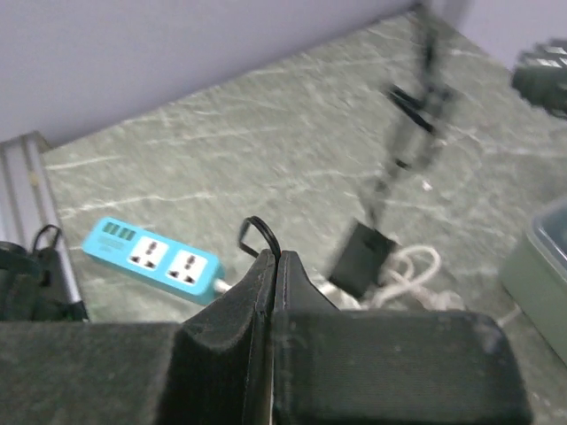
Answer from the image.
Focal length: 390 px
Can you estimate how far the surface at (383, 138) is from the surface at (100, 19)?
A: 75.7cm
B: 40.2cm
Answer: B: 40.2cm
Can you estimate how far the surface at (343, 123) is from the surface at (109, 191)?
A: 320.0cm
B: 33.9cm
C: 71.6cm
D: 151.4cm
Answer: B: 33.9cm
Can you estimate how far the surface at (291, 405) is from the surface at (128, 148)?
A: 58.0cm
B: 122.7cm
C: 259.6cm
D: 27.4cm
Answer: A: 58.0cm
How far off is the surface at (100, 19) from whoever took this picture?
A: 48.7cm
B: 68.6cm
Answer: A: 48.7cm
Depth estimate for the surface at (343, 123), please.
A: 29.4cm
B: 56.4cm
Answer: B: 56.4cm
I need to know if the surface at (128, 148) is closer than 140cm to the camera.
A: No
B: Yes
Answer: B: Yes
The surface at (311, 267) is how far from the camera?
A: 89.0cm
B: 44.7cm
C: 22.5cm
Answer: B: 44.7cm
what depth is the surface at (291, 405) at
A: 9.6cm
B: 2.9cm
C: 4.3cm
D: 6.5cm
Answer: B: 2.9cm
